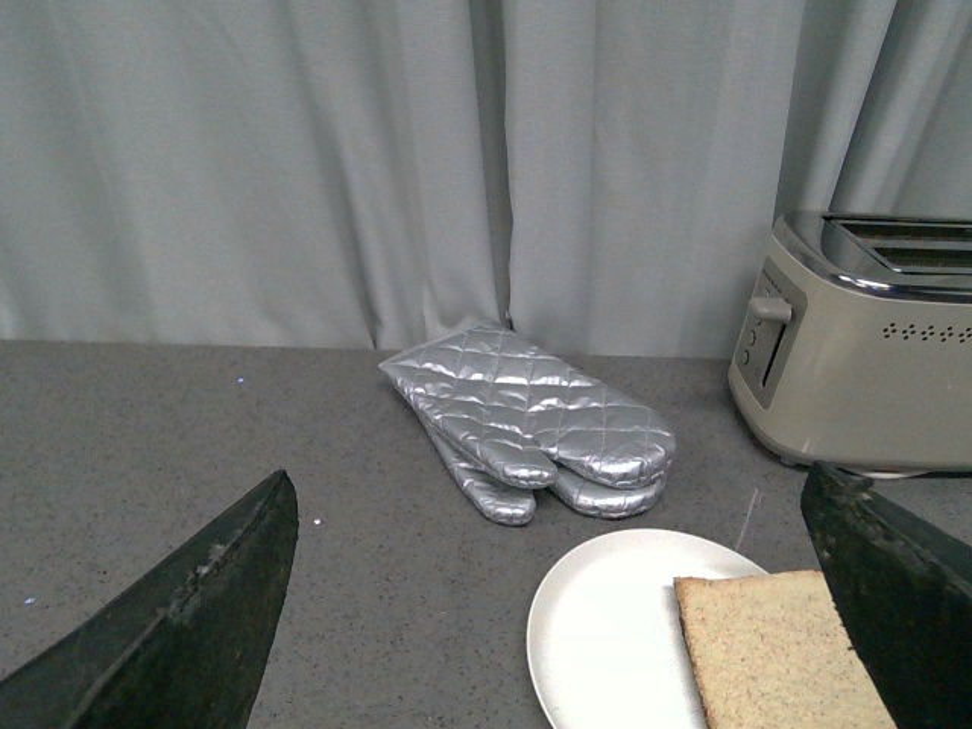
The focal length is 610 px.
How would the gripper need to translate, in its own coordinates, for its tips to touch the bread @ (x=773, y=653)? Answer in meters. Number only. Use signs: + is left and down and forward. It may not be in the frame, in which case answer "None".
(-0.165, 0.263, 0.152)

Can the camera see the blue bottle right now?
No.

